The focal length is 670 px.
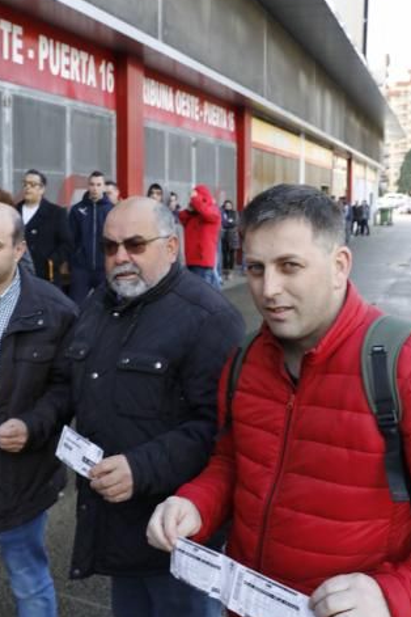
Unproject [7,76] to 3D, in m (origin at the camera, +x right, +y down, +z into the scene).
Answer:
(-2.55, -2.98, 8.41)

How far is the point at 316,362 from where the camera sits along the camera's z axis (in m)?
1.56

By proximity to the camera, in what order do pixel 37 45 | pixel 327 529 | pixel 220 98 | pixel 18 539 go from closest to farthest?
pixel 327 529 → pixel 18 539 → pixel 37 45 → pixel 220 98

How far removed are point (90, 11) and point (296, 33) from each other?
1212 cm

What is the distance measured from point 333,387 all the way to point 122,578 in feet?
3.54

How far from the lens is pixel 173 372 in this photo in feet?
6.78

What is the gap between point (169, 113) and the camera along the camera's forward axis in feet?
43.7

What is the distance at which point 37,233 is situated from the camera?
6.55m

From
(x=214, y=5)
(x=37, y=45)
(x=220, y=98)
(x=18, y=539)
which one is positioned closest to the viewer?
(x=18, y=539)

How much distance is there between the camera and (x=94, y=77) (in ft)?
34.3

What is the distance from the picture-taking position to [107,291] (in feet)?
7.24

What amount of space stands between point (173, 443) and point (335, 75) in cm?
2617

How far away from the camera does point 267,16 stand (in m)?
17.1

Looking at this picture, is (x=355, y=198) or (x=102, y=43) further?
(x=355, y=198)

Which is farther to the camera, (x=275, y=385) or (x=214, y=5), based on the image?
(x=214, y=5)

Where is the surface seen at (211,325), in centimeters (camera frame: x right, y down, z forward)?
(2, 5, 210)

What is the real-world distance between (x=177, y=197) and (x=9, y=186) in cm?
565

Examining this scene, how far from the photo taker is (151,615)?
2297 mm

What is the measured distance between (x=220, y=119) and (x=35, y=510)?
48.9ft

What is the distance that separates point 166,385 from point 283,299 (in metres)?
0.67

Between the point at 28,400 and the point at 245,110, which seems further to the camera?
the point at 245,110

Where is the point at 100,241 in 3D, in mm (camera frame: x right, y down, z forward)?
(-1160, -736, 7360)

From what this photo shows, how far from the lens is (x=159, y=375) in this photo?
203cm
